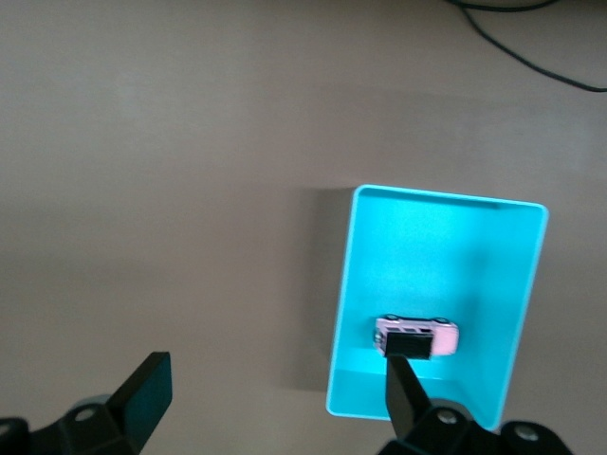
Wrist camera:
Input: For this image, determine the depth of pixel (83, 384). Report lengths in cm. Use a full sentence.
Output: The distance between the lens and pixel (83, 384) is 57.7 cm.
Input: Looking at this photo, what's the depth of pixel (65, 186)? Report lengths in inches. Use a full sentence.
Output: From the lens, pixel (65, 186) is about 20.5 in away.
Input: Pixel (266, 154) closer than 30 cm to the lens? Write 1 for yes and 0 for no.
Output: 0
